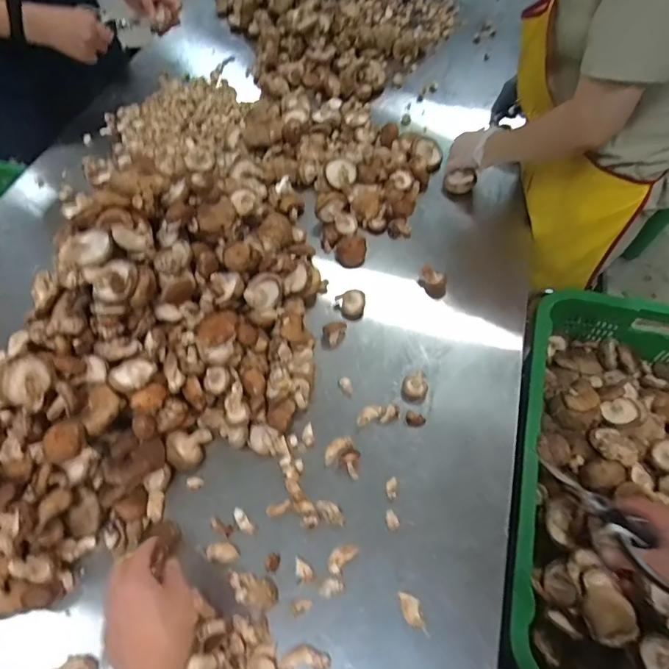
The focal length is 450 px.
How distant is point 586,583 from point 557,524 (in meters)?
0.084

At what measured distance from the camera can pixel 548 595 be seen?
0.673 meters

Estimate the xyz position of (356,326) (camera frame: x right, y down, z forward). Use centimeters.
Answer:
(3.8, -1.4, 75.5)

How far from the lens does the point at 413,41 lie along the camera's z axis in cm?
112.6

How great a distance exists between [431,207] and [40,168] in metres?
0.901

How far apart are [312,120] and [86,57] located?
1.757 ft

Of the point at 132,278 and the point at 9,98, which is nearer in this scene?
the point at 132,278

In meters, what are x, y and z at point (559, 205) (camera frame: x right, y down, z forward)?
(0.400, -0.230, 0.801)

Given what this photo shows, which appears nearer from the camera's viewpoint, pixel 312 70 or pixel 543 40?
pixel 543 40

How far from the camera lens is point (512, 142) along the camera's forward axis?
836 millimetres

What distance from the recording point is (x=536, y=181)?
824 millimetres

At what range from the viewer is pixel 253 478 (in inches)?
25.03

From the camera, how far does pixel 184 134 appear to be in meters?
1.047

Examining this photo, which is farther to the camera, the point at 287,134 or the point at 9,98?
the point at 9,98

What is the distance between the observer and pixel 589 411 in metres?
0.746

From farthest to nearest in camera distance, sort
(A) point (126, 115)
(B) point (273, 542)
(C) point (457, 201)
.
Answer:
(A) point (126, 115)
(C) point (457, 201)
(B) point (273, 542)

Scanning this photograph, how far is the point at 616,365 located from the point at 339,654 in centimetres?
72.5

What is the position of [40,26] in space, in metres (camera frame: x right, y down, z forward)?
(-0.632, -0.661, 0.964)

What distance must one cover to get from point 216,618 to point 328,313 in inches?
18.46

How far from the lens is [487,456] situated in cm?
64.1

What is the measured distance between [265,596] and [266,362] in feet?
1.050

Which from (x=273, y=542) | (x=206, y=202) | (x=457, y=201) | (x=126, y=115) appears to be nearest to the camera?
(x=273, y=542)

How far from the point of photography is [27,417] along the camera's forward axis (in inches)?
22.36
